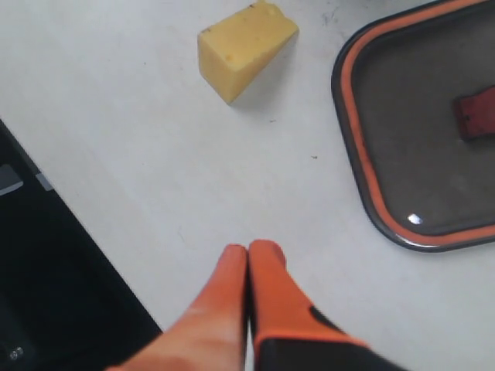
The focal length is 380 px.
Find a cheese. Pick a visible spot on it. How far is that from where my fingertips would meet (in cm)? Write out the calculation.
Where the fingertips would meet: pixel (251, 276), depth ~ 12.0 cm
Cheese: pixel (236, 48), depth ~ 23.2 cm
Forward = object depth - fingertip depth = 23.2 - 12.0 = 11.2 cm
Right of the fingertips ~ -0.8 cm
Down from the fingertips ~ -10.8 cm
Distance = sqrt(forward**2 + right**2 + down**2) = sqrt(11.2**2 + (-0.8)**2 + (-10.8)**2) = 15.6 cm
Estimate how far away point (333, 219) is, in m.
0.262
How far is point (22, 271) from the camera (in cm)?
40.3
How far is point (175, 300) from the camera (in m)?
0.280
